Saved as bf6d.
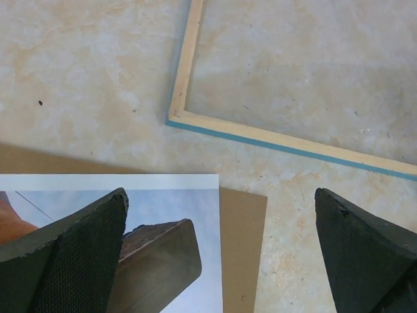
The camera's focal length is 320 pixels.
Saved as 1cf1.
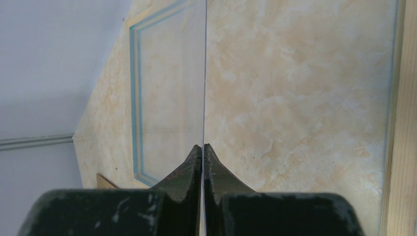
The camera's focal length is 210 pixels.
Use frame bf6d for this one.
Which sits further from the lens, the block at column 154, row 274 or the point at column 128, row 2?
the point at column 128, row 2
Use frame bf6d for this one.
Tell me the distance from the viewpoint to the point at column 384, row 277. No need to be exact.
0.08 m
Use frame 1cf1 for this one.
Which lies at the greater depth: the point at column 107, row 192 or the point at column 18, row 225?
the point at column 18, row 225
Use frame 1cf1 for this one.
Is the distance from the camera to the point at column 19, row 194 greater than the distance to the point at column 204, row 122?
yes
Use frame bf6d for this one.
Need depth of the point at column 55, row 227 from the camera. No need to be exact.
0.10 m
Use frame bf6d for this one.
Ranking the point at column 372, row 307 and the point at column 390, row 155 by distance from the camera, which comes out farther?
the point at column 390, row 155
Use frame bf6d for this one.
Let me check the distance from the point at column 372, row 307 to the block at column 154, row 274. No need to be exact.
0.26 m
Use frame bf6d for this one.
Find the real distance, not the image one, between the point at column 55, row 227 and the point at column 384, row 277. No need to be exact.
0.10 m
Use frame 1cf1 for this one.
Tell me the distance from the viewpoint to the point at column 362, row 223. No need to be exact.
0.18 m
